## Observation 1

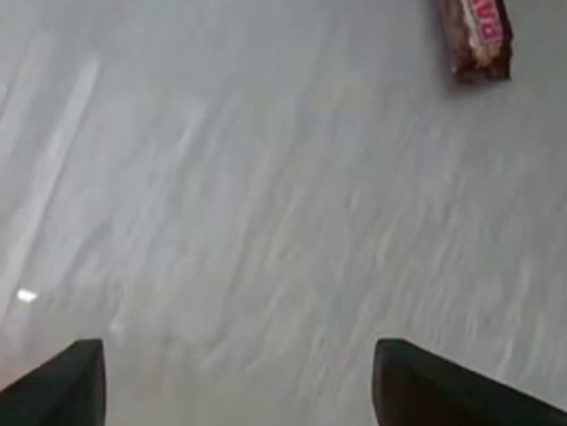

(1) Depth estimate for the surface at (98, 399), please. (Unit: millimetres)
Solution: 93
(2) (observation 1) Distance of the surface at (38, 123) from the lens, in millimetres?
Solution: 296
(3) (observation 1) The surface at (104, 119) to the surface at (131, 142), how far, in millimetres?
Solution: 16
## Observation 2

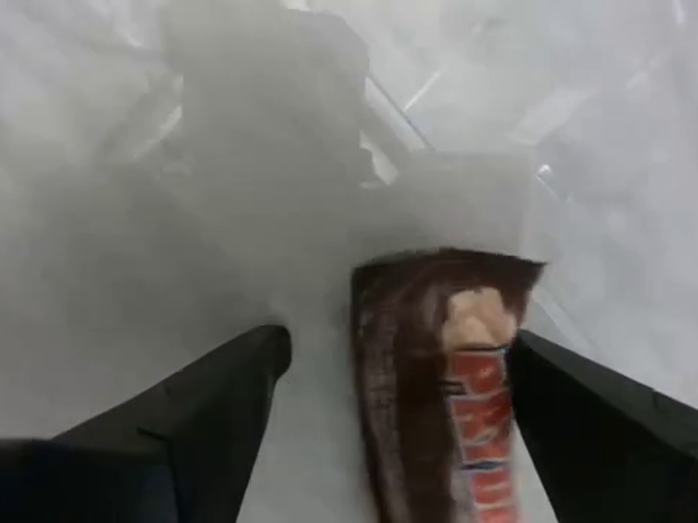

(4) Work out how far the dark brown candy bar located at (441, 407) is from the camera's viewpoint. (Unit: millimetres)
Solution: 94
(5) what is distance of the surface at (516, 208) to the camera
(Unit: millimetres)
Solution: 96
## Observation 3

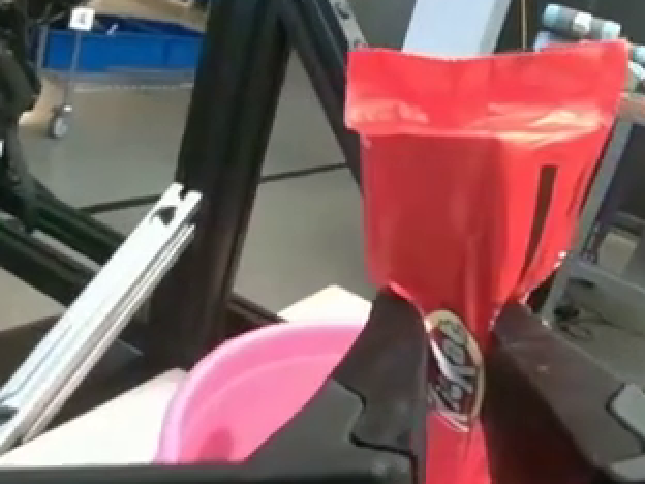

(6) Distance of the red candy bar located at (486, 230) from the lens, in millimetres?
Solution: 92
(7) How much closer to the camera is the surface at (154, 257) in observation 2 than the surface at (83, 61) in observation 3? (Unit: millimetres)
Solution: 3282
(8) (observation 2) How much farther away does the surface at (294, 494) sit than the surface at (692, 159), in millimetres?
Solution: 21
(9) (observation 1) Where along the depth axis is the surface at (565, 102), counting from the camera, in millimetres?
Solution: 378
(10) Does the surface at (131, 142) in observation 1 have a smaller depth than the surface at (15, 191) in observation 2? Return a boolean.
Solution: False
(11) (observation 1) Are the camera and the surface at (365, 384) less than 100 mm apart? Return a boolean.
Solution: False
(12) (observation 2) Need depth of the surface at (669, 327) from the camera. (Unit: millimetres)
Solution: 110
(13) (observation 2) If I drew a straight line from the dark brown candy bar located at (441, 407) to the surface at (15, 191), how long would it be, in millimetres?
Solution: 90
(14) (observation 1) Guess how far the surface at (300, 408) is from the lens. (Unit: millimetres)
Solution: 313
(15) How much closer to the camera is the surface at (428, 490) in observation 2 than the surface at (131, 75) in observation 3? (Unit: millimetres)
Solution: 3520
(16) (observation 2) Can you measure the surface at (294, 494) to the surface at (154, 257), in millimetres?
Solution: 68
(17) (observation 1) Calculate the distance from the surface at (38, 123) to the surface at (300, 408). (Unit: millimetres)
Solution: 175
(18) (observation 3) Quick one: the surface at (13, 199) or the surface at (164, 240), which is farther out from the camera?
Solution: surface at (13, 199)
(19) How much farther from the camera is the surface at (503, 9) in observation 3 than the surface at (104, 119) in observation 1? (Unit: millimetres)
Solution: 3699
